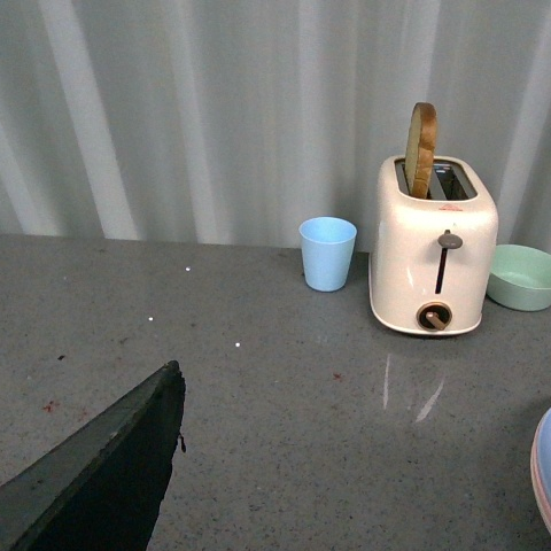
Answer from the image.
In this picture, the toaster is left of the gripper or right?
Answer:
right
